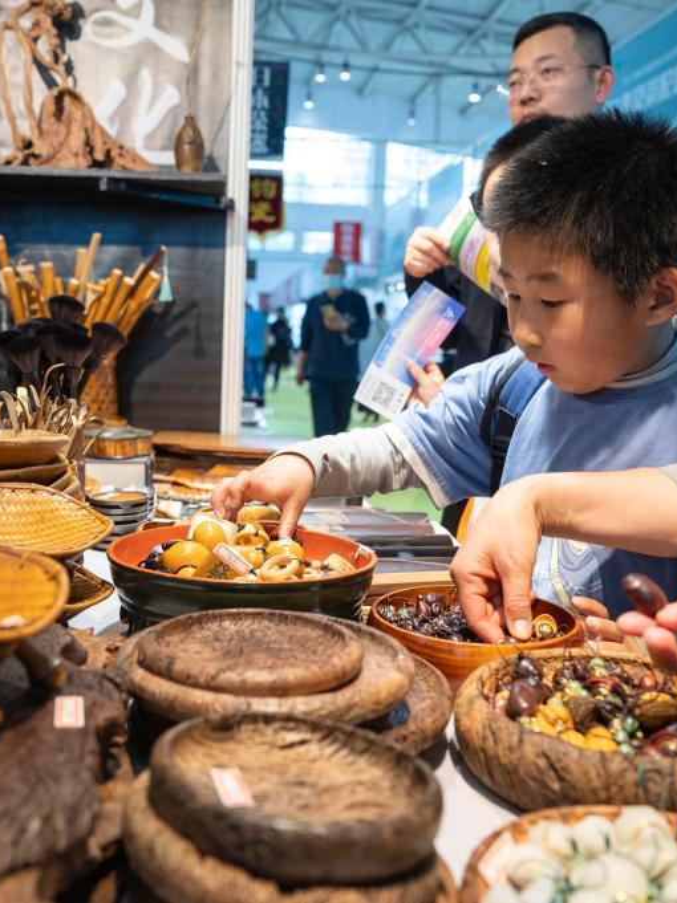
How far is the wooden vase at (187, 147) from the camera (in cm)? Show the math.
Edges: (189, 113), (189, 173)
Real size ≈ 21.3 cm
Size in the image = 173 - 113 = 60 px
Focal length ≈ 890 px
Distance from the camera = focal length * real size / size in the image = 890 * 21.3 / 60 = 315.9 cm
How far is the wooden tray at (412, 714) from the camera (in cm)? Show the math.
Edges: (439, 671), (392, 743)
Real size ≈ 8.6 cm
Size in the image = sqrt((439 - 392)^2 + (743 - 671)^2) = 86 px
Distance from the camera = focal length * real size / size in the image = 890 * 8.6 / 86 = 89.0 cm
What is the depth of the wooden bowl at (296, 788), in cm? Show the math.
Edges: (148, 770), (442, 816)
Real size ≈ 21.6 cm
Size in the image = sqrt((442 - 148)^2 + (816 - 770)^2) = 298 px
Distance from the camera = focal length * real size / size in the image = 890 * 21.6 / 298 = 64.5 cm
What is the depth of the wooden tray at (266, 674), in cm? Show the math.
Edges: (118, 665), (413, 668)
Real size ≈ 26.6 cm
Size in the image = sqrt((413 - 118)^2 + (668 - 665)^2) = 295 px
Distance from the camera = focal length * real size / size in the image = 890 * 26.6 / 295 = 80.3 cm
